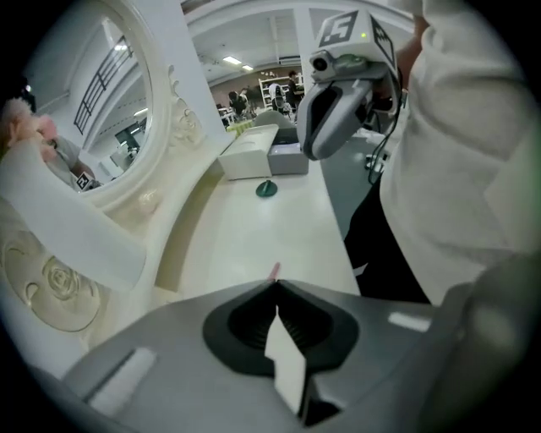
### Find the depth of the spot at (197, 123). [cm] Return JSON.
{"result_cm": 38.0}

### Is the spot at (314, 264) nearer than 9 cm to the camera or not? Return JSON.
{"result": false}

### What's the straight distance from the spot at (166, 287) over to the spot at (314, 264), in cm? Return JSON.
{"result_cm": 29.2}

### Has the spot at (166, 287) got more than 10 cm of space between it and the camera? Return JSON.
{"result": true}

